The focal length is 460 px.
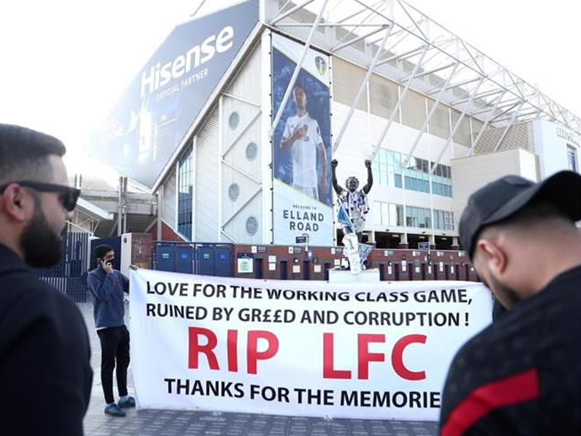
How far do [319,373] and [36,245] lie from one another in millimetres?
3448

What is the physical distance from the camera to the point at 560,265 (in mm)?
1170

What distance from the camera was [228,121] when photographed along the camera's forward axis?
81.6 ft

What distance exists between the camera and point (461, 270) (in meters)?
22.6

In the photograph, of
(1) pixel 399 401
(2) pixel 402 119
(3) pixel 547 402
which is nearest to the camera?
(3) pixel 547 402

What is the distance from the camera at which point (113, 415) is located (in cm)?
438

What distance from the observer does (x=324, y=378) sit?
14.2ft

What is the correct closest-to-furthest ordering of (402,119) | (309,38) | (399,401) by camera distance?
(399,401), (309,38), (402,119)

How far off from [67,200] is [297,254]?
1631 cm

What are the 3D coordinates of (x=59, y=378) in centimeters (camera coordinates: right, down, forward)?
(-54, 38, 105)

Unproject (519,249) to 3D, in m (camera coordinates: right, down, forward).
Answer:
(0.61, 0.08, 1.22)

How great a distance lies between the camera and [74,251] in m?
17.3

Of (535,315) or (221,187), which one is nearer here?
(535,315)

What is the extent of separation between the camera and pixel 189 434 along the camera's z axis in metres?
3.89

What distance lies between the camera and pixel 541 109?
40.6 metres

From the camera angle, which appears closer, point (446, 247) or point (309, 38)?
point (309, 38)

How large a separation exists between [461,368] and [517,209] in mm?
434

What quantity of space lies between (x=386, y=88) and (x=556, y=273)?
34128 millimetres

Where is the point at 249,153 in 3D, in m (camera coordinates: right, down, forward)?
(-2.14, -3.36, 23.74)

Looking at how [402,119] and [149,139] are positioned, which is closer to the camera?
[149,139]

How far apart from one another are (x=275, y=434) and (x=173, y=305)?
156cm

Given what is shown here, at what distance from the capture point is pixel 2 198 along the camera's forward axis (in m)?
1.31

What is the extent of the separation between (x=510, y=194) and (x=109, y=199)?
97.4ft
